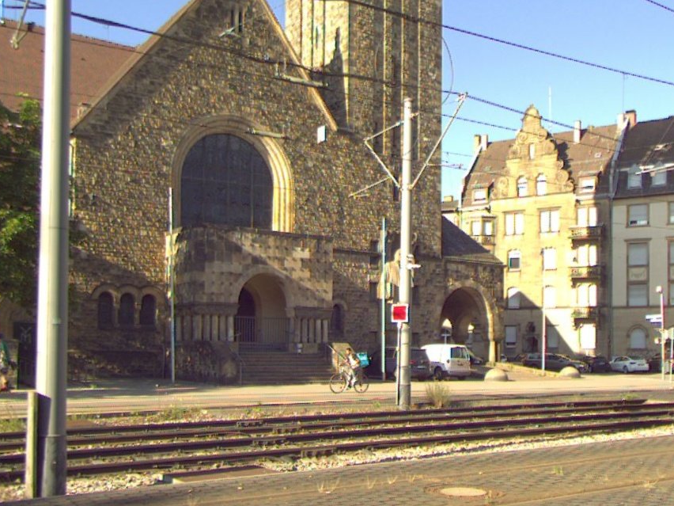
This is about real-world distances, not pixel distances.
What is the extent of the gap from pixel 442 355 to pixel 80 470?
105ft

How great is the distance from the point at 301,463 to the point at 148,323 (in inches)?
1105

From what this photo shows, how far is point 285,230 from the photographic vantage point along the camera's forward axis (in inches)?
1476

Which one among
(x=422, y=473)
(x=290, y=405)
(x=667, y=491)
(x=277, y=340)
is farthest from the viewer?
(x=277, y=340)

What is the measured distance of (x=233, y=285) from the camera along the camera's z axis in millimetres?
35632

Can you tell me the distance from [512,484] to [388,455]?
329 centimetres

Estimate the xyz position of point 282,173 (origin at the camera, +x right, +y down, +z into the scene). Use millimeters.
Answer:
(-2932, -4037, 42104)

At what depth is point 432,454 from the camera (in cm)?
988

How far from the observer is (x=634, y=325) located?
2816 inches

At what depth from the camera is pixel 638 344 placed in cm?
7088

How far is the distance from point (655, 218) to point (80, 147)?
2125 inches

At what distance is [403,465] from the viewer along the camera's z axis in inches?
357

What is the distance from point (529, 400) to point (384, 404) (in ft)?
16.8

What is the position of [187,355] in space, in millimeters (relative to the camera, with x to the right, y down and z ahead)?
(-6749, 4383, 34575)

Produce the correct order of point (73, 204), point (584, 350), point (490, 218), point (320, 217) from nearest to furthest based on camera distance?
point (73, 204) < point (320, 217) < point (584, 350) < point (490, 218)

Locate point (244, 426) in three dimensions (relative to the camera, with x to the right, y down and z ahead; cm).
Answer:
(-173, 308, 1416)

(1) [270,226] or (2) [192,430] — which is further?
(1) [270,226]

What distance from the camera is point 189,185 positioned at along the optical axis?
3956 centimetres

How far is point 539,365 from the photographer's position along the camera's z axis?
50.2 metres

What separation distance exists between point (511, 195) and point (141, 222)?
49373 millimetres

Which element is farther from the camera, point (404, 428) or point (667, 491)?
point (404, 428)

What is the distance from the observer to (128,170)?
37.1 m

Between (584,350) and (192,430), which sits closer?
(192,430)
